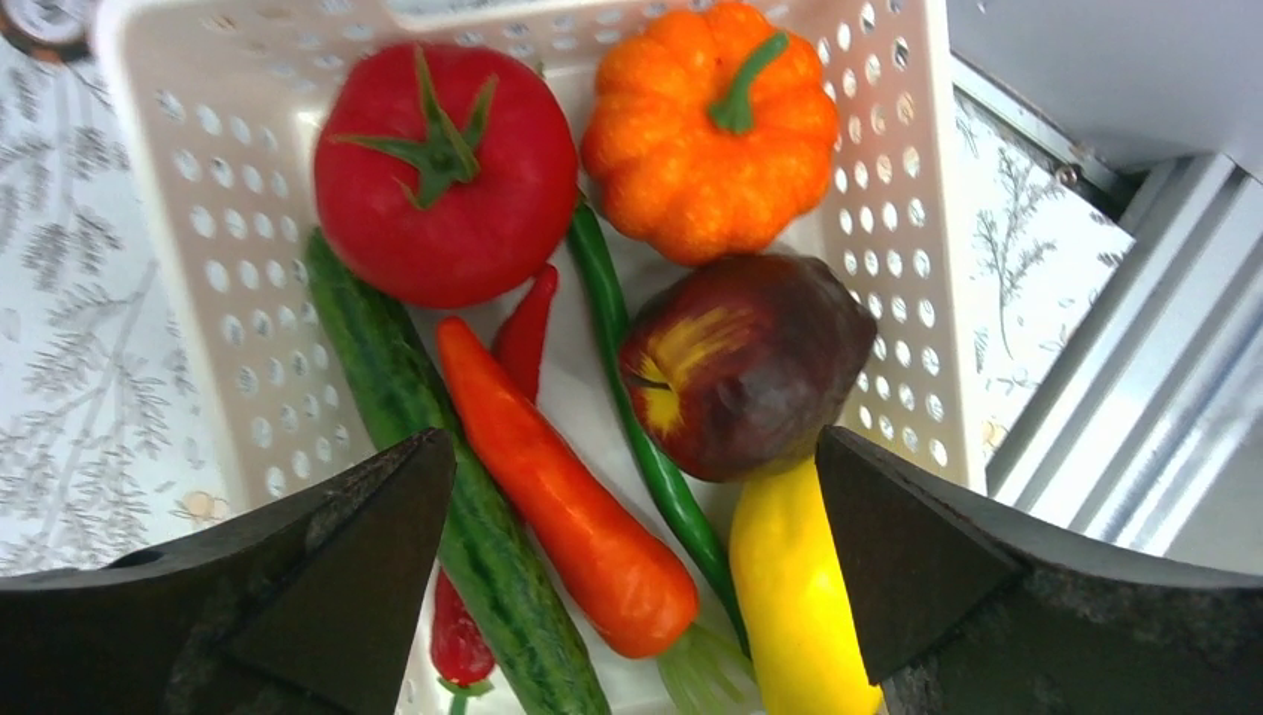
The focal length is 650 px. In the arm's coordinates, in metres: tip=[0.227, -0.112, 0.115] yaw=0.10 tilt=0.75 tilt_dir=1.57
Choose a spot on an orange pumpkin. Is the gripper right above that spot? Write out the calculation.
Orange pumpkin: at (712, 127)
Going straight down, the gripper lands at: (615, 385)
Offset right in the image ≈ 0.028 m
Offset up in the image ≈ 0.083 m
Image right, in the arm's axes = (cos(yaw), sin(yaw)) = (cos(0.10), sin(0.10)) = (0.995, 0.100)
Image up, in the arm's axes = (-sin(yaw), cos(yaw)) = (-0.100, 0.995)
Move = offset right × image right + offset up × image up = 0.028 × (0.995, 0.100) + 0.083 × (-0.100, 0.995) = (0.020, 0.085) m
New position = tip + move = (0.227, -0.112) + (0.020, 0.085) = (0.247, -0.027) m
Distance to move = √(0.020² + 0.085²) = 0.087 m
Lined up (within 0.02 m)? 0.087 ≥ 0.02, so no
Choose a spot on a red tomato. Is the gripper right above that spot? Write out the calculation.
Red tomato: at (449, 252)
Going straight down, the gripper lands at: (615, 385)
Offset right in the image ≈ -0.050 m
Offset up in the image ≈ 0.046 m
Image right, in the arm's axes = (cos(yaw), sin(yaw)) = (cos(0.10), sin(0.10)) = (0.995, 0.100)
Image up, in the arm's axes = (-sin(yaw), cos(yaw)) = (-0.100, 0.995)
Move = offset right × image right + offset up × image up = -0.050 × (0.995, 0.100) + 0.046 × (-0.100, 0.995) = (-0.054, 0.041) m
New position = tip + move = (0.227, -0.112) + (-0.054, 0.041) = (0.173, -0.071) m
Distance to move = √((-0.054)² + 0.041²) = 0.068 m
Lined up (within 0.02 m)? 0.068 ≥ 0.02, so no
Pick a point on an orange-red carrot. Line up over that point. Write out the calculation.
Orange-red carrot: at (624, 574)
Going straight down, the gripper lands at: (615, 385)
Offset right in the image ≈ 0.002 m
Offset up in the image ≈ -0.063 m
Image right, in the arm's axes = (cos(yaw), sin(yaw)) = (cos(0.10), sin(0.10)) = (0.995, 0.100)
Image up, in the arm's axes = (-sin(yaw), cos(yaw)) = (-0.100, 0.995)
Move = offset right × image right + offset up × image up = 0.002 × (0.995, 0.100) + (-0.063) × (-0.100, 0.995) = (0.008, -0.062) m
New position = tip + move = (0.227, -0.112) + (0.008, -0.062) = (0.235, -0.174) m
Distance to move = √(0.008² + (-0.062)²) = 0.063 m
Lined up to begin with (within 0.02 m)? 0.063 ≥ 0.02, so no
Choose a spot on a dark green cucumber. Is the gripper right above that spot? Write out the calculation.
Dark green cucumber: at (489, 557)
Going straight down, the gripper lands at: (615, 385)
Offset right in the image ≈ -0.043 m
Offset up in the image ≈ -0.052 m
Image right, in the arm's axes = (cos(yaw), sin(yaw)) = (cos(0.10), sin(0.10)) = (0.995, 0.100)
Image up, in the arm's axes = (-sin(yaw), cos(yaw)) = (-0.100, 0.995)
Move = offset right × image right + offset up × image up = -0.043 × (0.995, 0.100) + (-0.052) × (-0.100, 0.995) = (-0.038, -0.056) m
New position = tip + move = (0.227, -0.112) + (-0.038, -0.056) = (0.189, -0.168) m
Distance to move = √((-0.038)² + (-0.056)²) = 0.068 m
Lined up (within 0.02 m)? 0.068 ≥ 0.02, so no
